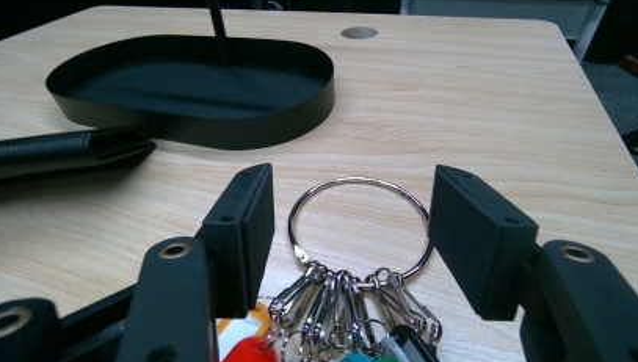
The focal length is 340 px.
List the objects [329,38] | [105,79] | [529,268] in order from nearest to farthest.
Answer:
[529,268], [105,79], [329,38]

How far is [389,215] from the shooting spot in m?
0.21

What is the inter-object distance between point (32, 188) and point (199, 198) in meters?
0.13

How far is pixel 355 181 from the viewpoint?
23.6 centimetres

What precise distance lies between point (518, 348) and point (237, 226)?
144 millimetres

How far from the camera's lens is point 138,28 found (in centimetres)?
52.9

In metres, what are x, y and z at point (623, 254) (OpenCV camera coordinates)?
(0.163, 0.040, 0.179)

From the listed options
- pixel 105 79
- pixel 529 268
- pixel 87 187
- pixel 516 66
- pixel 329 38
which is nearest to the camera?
pixel 529 268

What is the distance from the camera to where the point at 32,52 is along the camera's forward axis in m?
0.48

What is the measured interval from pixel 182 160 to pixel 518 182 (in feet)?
0.80

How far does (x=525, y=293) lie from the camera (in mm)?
71

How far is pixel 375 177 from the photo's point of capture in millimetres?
238

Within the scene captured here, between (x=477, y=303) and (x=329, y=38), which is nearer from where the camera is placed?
(x=477, y=303)

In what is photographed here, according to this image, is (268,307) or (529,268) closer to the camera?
(529,268)

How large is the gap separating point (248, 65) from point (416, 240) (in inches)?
11.40

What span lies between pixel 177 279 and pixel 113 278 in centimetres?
16.2

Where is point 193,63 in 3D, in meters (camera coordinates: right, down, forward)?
(-0.149, -0.140, 0.404)

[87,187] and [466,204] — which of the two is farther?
[87,187]

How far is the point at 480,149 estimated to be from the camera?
0.833 ft

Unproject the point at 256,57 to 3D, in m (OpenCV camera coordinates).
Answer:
(-0.070, -0.139, 0.382)

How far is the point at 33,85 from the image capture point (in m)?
0.39

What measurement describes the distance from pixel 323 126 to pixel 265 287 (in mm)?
155

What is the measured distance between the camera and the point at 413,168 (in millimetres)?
243
